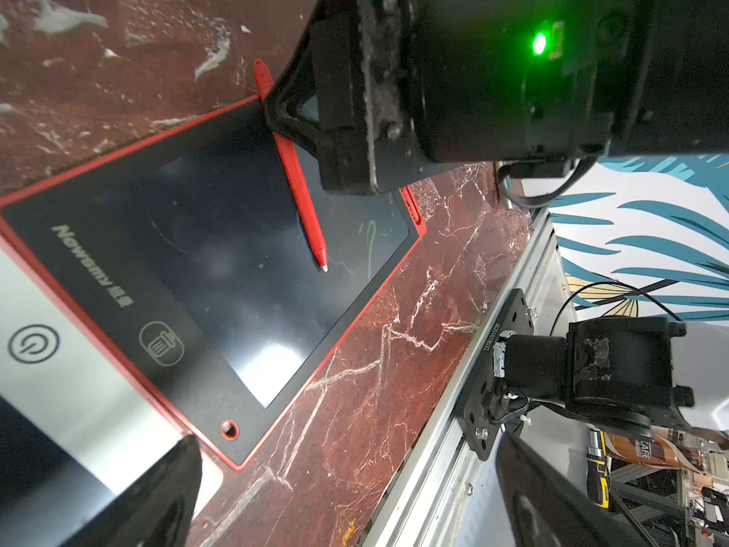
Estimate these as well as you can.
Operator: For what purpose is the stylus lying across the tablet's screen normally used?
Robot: It is normally used for writing or drawing on the tablet's screen.
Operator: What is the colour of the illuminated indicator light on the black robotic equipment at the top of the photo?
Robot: The illuminated indicator light is green.
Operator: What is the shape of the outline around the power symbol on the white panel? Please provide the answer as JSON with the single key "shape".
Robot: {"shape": "circle"}
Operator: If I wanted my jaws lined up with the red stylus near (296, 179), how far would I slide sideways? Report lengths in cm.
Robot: 3.2 centimetres left
